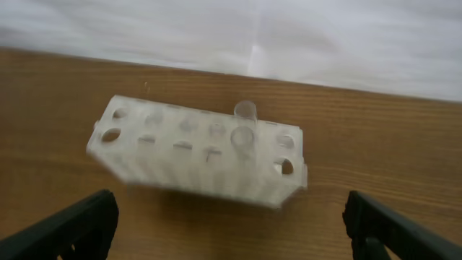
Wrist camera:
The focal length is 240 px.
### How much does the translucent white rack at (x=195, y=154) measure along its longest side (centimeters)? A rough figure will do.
It's 19 centimeters long.

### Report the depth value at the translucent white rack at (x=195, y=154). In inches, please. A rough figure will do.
Looks like 8 inches.

